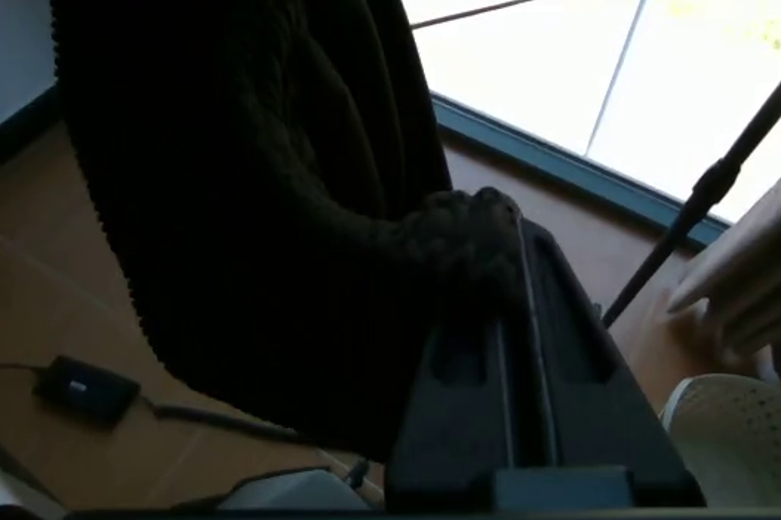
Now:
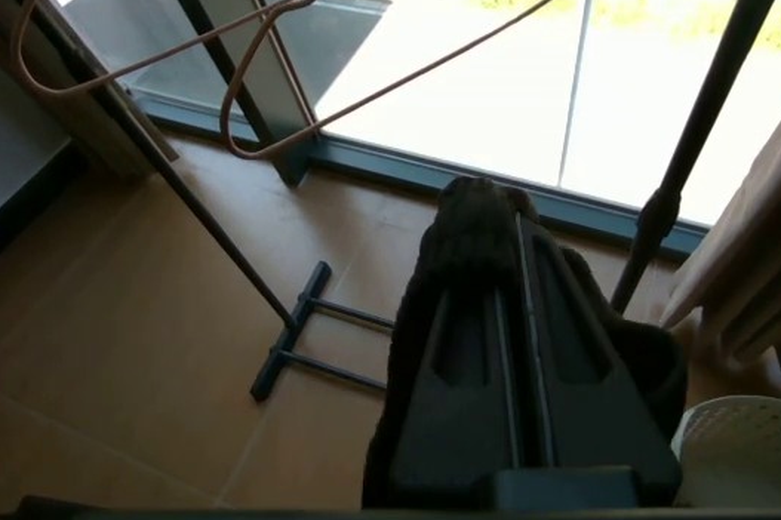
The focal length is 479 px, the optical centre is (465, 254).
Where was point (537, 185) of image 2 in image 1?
[561, 154]
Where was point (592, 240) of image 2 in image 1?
[604, 215]
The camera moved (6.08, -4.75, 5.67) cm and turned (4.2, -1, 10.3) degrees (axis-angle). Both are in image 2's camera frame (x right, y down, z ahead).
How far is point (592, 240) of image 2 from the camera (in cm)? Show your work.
Match in image 1: (604, 215)
Lens distortion: small
With the camera's turn undone = (604, 215) rotated by (-4.2, 1, -10.3) degrees = (606, 225)
Disparity in y = 225 - 240 = -15 px
Pixels from centre = 225 - 254 = -29 px
Depth = (focal length · move down - pixels from centre · move ahead) / disparity = (479 · (-4.75) - (-29) · 5.67) / (-15) = (-2275.25 - (-164.43)) / (-15) = -2110.82 / (-15) = 140.7 cm
